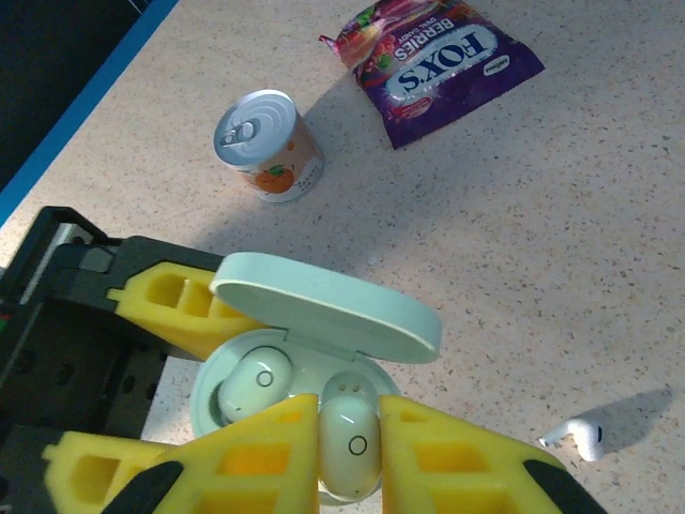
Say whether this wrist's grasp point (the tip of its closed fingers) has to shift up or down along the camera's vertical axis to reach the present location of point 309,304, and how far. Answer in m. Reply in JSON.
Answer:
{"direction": "up", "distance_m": 0.025}

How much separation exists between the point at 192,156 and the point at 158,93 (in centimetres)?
13.3

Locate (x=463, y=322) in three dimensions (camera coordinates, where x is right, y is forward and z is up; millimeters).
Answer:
(81, 284, -42)

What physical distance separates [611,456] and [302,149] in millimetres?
290

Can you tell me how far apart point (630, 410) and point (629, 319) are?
0.05 metres

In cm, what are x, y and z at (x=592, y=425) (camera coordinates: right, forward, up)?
(13.6, 22.6, -9.0)

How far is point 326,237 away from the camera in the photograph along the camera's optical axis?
34.7cm

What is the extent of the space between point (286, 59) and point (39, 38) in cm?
34.5

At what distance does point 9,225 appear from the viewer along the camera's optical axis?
1.668ft

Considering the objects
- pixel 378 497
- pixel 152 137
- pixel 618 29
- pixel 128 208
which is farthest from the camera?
pixel 152 137

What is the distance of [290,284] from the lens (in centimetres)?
9.1

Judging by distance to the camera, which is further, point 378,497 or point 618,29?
point 618,29

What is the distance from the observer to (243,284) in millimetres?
94

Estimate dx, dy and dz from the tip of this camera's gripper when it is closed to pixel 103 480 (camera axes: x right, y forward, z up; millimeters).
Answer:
(-64, 15, -22)

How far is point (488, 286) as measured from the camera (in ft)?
0.94

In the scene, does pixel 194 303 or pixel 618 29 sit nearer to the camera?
pixel 194 303

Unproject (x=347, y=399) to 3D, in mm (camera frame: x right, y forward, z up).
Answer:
(1, 90, -30)

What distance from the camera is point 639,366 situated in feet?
0.79

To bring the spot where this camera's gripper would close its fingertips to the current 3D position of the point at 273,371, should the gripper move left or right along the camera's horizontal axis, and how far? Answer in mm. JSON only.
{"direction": "left", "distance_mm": 20}

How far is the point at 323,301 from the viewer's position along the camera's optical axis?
90 mm

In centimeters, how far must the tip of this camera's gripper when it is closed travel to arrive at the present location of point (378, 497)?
20.3

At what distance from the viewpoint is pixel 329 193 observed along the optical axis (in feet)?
1.19

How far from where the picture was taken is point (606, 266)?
10.52 inches

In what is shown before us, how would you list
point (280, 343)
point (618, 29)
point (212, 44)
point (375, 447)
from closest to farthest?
point (375, 447)
point (280, 343)
point (618, 29)
point (212, 44)

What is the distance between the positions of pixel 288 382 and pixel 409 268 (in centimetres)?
21.2

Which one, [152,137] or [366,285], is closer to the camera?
[366,285]

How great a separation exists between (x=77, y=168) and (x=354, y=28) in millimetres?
370
